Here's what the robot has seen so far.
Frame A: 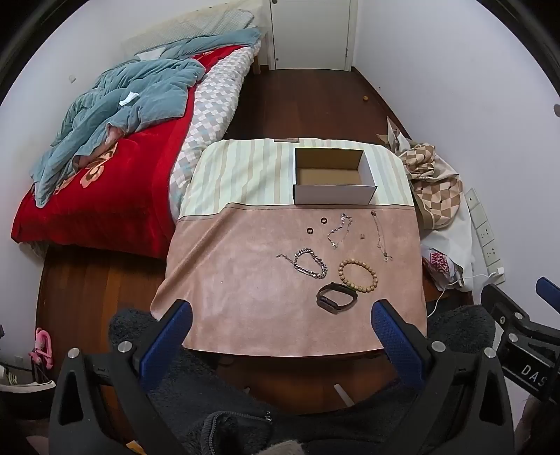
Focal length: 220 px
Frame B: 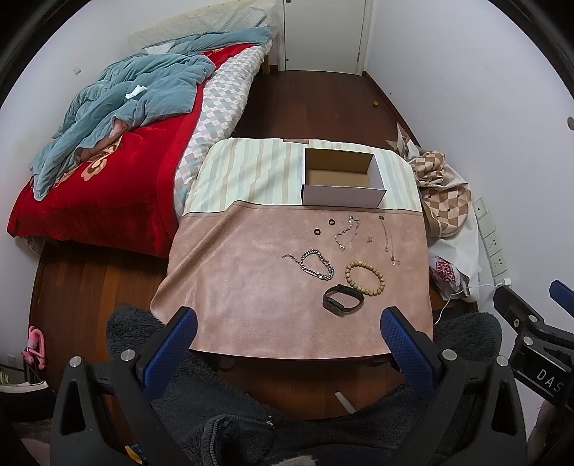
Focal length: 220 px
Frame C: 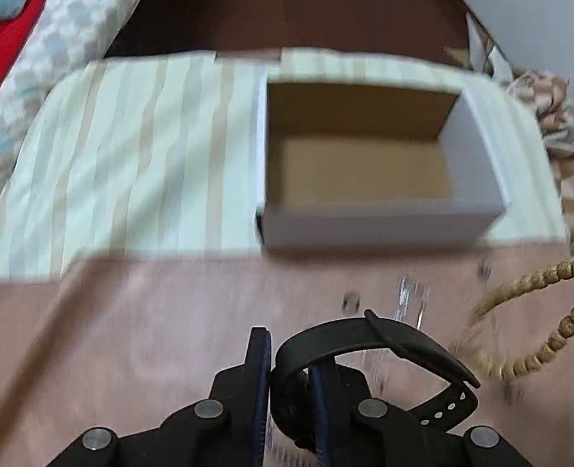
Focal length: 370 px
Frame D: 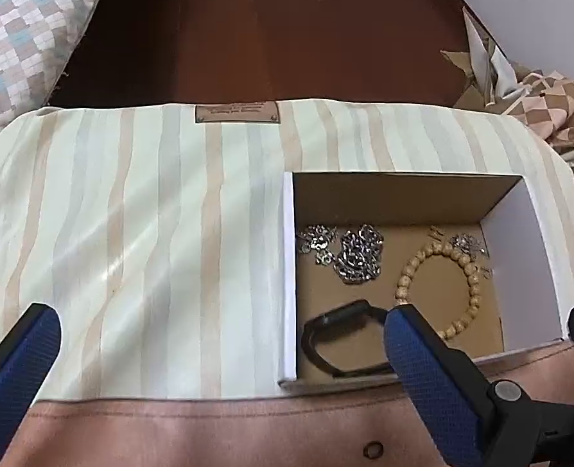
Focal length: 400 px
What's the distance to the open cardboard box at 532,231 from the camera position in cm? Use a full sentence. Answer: The estimated depth of the open cardboard box at 532,231 from the camera is 23.7 cm.
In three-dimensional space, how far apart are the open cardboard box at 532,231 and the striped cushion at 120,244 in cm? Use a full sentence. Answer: The straight-line distance between the open cardboard box at 532,231 and the striped cushion at 120,244 is 29.6 cm.
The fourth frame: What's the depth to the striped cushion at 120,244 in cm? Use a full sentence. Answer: Measured from the camera, the striped cushion at 120,244 is 27.1 cm away.
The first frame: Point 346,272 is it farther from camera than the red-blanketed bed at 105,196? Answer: no
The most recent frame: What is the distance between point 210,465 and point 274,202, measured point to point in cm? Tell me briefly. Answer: The distance from point 210,465 to point 274,202 is 19.1 cm.
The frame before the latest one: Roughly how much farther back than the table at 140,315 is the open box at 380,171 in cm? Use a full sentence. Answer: The depth of the open box at 380,171 exceeds that of the table at 140,315 by 5.9 cm.
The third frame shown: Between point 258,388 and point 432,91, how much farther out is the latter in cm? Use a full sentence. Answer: With point 258,388 set to zero depth, point 432,91 sits at 19.1 cm.
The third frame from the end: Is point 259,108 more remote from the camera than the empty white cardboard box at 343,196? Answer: yes
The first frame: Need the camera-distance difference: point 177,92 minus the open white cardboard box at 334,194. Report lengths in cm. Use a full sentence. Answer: Along the viewing axis, point 177,92 lies beyond the open white cardboard box at 334,194 by 17.3 cm.
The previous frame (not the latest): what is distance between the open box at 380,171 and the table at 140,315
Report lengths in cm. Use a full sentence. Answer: The real-world distance between the open box at 380,171 and the table at 140,315 is approximately 23.6 cm.
